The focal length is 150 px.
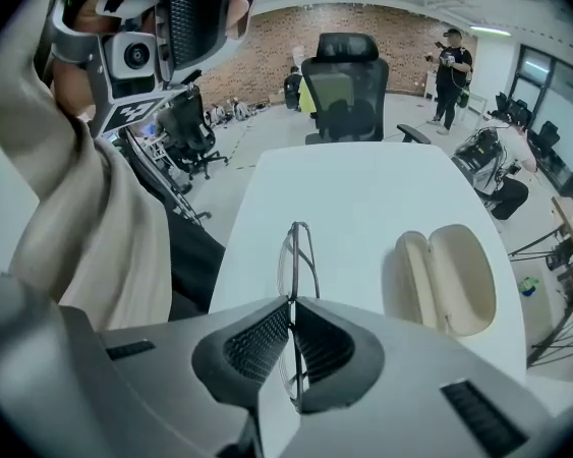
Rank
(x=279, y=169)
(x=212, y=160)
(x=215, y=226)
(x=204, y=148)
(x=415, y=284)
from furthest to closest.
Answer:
(x=212, y=160), (x=204, y=148), (x=215, y=226), (x=279, y=169), (x=415, y=284)

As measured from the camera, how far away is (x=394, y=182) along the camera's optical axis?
305mm

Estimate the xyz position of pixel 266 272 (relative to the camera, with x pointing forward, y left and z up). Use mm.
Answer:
(262, 35, -75)

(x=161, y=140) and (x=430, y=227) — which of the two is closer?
(x=430, y=227)

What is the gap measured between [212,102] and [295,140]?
3.802 metres

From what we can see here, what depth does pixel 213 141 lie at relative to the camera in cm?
178.3

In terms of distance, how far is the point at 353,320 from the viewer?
2.64 inches

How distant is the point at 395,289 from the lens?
0.199 metres

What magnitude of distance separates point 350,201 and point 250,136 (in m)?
2.740

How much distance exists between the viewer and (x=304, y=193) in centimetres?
33.8

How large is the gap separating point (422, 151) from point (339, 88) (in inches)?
26.81

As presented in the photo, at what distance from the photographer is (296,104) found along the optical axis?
98.07 inches

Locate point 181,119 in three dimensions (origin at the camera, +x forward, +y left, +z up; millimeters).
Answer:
(1353, 1222, 1249)

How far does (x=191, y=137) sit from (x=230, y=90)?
3413 millimetres

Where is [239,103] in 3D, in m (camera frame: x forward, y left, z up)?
(2.939, 1.127, 2.951)

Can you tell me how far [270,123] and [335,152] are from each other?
114.12 inches

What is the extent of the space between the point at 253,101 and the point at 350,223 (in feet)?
16.186

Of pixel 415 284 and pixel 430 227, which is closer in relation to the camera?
pixel 415 284

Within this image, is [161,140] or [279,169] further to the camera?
[161,140]

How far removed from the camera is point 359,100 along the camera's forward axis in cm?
71.4

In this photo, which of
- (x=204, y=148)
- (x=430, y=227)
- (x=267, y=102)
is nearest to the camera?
(x=430, y=227)

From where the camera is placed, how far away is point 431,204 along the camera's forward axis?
256 millimetres

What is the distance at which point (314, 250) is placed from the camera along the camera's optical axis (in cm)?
26.3
